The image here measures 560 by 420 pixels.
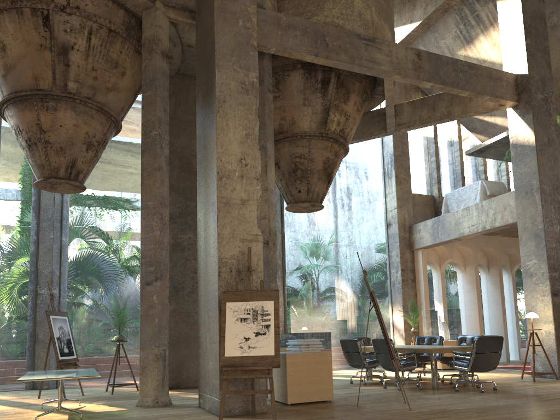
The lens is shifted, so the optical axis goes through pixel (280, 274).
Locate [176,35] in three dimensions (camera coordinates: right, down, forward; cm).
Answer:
(-185, -427, 857)

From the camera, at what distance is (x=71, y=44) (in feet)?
24.6

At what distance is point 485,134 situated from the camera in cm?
1405

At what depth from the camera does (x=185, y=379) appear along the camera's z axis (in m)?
9.61

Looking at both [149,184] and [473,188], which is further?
[473,188]

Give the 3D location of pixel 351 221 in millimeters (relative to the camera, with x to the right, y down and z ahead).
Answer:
(8458, -6325, 56522)

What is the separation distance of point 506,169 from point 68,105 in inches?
531

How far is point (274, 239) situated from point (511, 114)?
20.3ft

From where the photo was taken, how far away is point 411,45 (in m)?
14.1

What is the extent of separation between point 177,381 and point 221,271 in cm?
421

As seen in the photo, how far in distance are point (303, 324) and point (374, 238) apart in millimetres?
16521

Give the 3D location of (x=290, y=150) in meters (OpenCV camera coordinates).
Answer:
(0.20, -2.49, 9.60)

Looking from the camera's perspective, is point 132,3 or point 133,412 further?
point 132,3

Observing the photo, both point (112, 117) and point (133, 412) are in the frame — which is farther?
point (112, 117)

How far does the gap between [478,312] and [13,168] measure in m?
44.3

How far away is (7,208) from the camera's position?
22275 mm

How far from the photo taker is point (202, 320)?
6.81 meters

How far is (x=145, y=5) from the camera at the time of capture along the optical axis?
776 cm

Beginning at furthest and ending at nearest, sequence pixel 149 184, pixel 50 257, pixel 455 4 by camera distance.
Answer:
pixel 455 4 > pixel 50 257 > pixel 149 184

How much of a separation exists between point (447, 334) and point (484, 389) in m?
41.7

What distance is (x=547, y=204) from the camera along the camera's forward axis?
965 cm

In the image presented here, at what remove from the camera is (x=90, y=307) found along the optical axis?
41.5 m

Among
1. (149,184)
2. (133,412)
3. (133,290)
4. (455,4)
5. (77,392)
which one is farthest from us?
(133,290)
